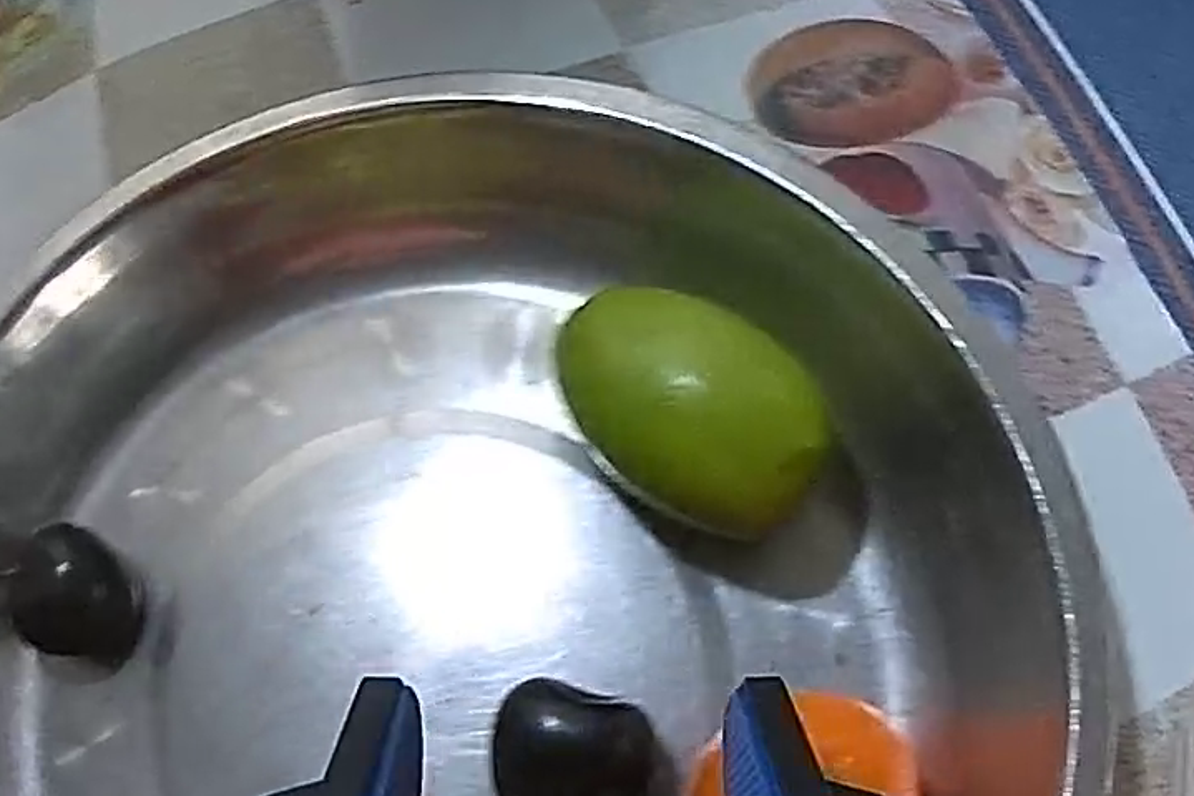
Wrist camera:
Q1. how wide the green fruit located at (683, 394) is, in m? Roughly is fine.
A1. 0.04 metres

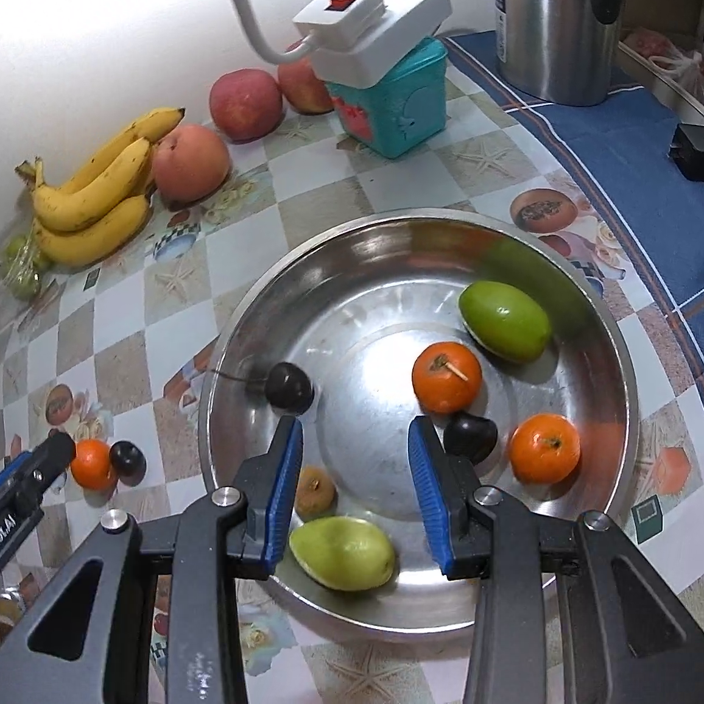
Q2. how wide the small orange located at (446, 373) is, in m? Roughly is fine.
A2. 0.04 metres

